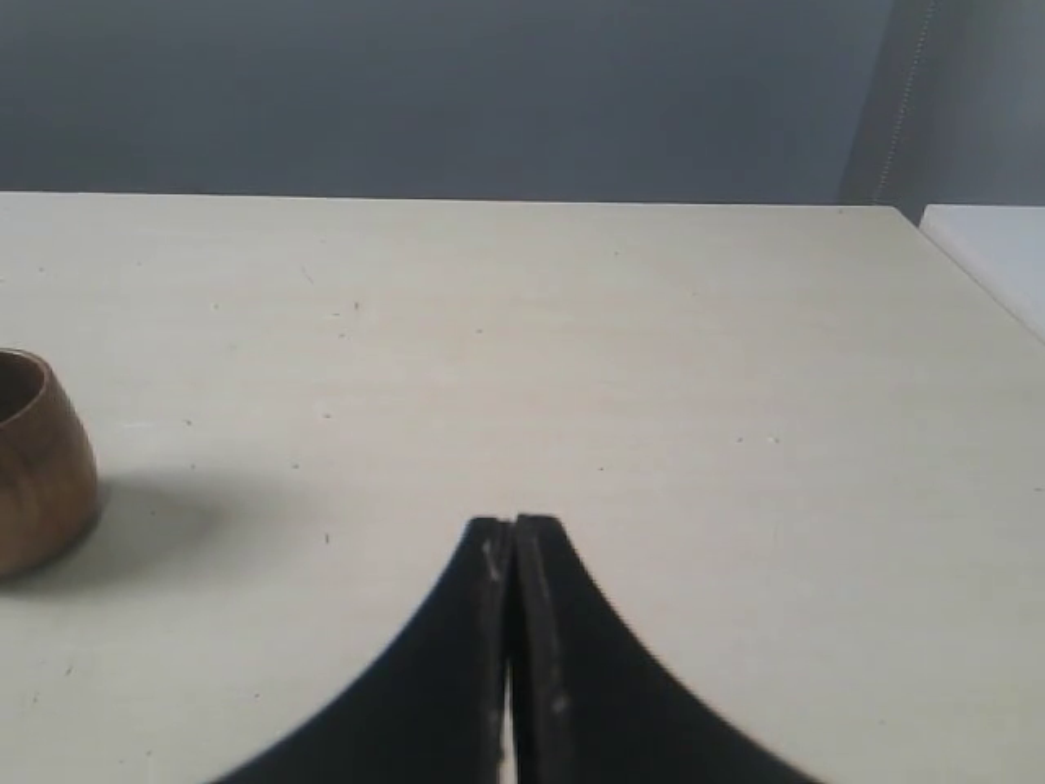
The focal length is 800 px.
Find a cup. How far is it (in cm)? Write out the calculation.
Location: (41, 466)
Edge pixels: (49, 366), (49, 561)
Span in the image = 561 - 366 = 195 px
True span ~ 7.9 cm
Depth = focal length * true span / span in the image = 800 * 7.9 / 195 = 32.4 cm
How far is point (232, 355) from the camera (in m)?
0.46
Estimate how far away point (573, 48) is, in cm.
82.2
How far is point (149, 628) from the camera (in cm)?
31.1
